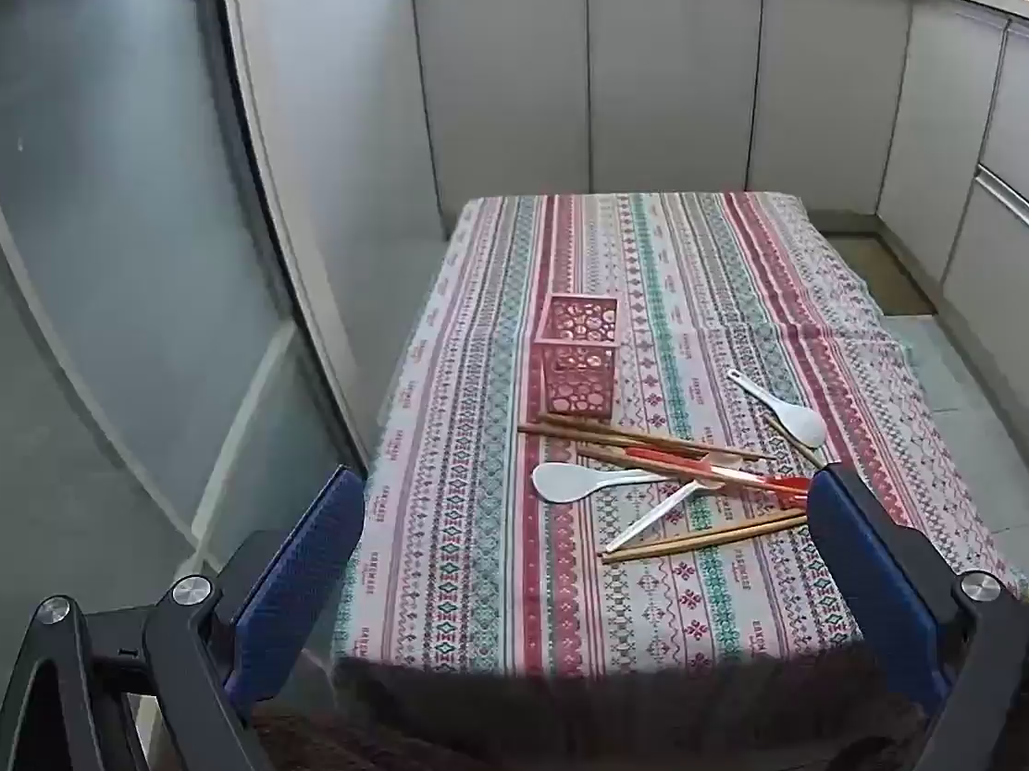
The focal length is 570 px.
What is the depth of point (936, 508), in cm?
45.9
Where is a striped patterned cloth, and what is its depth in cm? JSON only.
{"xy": [479, 581], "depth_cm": 42.3}
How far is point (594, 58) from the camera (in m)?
1.230
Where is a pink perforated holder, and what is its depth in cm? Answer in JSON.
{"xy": [577, 385], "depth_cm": 55.2}
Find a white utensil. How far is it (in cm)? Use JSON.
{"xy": [799, 419], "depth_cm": 55.7}
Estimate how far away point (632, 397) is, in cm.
60.0
